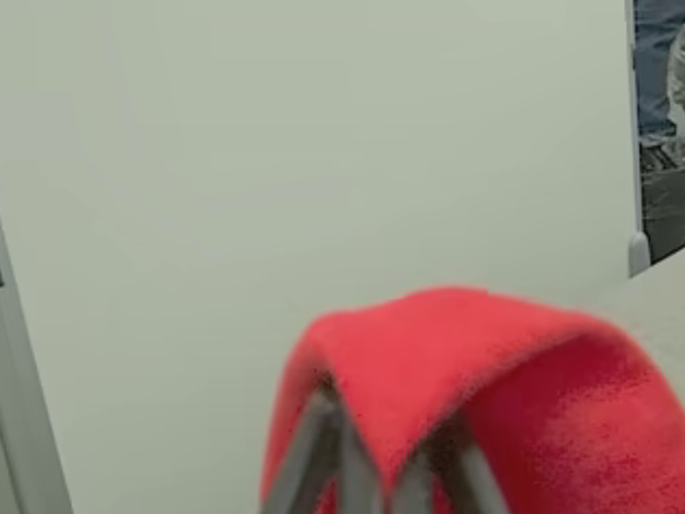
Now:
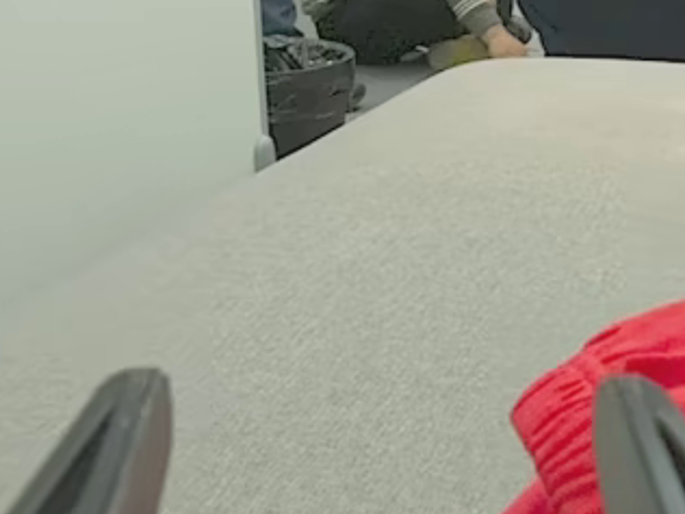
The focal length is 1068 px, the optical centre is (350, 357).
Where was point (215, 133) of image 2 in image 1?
[593, 236]
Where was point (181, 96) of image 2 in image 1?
[564, 201]
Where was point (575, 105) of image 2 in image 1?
out of view
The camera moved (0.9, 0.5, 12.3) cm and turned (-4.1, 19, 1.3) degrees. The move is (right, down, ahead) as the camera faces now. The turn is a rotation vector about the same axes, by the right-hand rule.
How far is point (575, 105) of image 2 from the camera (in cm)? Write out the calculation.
Match in image 1: out of view, so can't triangulate
Depth by eye ~ 95.4 cm
